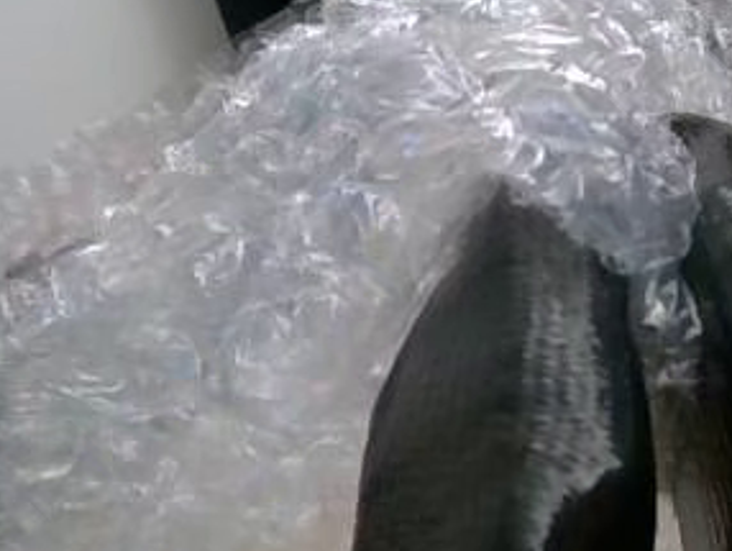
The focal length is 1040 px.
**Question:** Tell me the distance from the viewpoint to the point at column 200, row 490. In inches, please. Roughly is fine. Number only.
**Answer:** 4

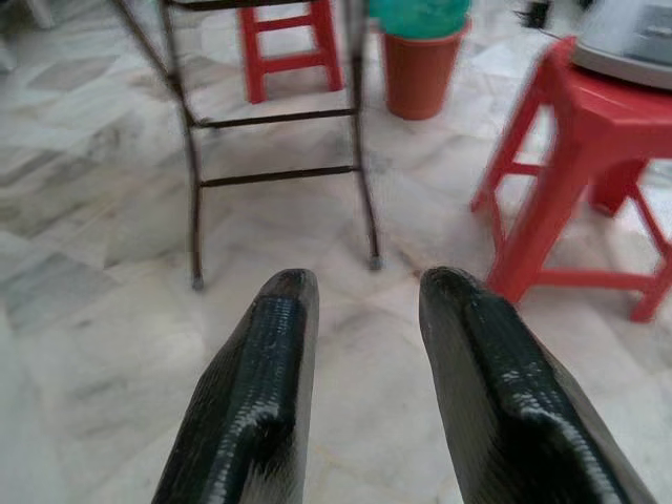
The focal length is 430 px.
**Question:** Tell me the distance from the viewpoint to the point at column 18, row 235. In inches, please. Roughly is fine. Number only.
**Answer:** 44

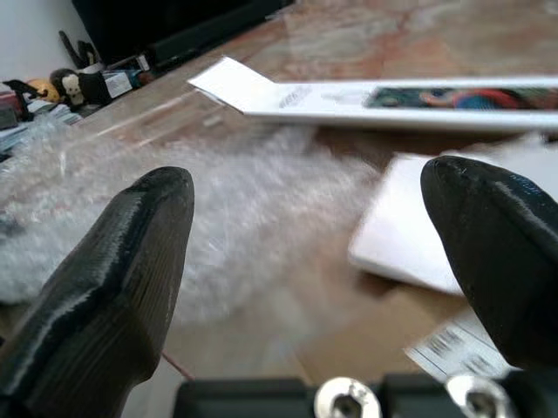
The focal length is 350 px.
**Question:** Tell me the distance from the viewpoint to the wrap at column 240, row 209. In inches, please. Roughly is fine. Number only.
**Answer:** 8

